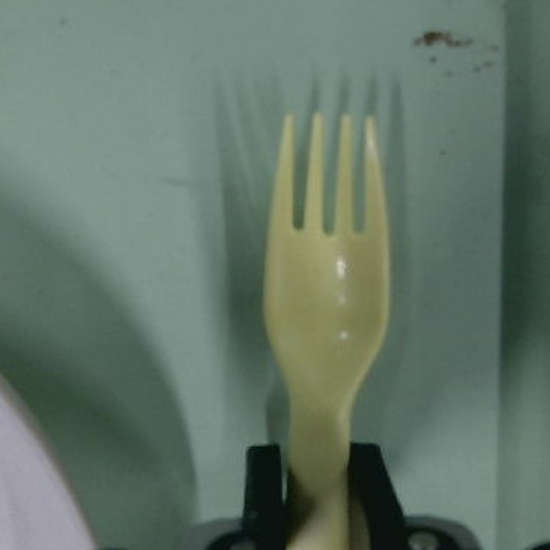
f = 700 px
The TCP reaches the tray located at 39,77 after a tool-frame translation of 58 millimeters left, 92 millimeters up and 6 millimeters back.
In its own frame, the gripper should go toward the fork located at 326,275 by 2 millimeters right and 51 millimeters up.
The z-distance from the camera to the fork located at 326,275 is 146 millimeters.
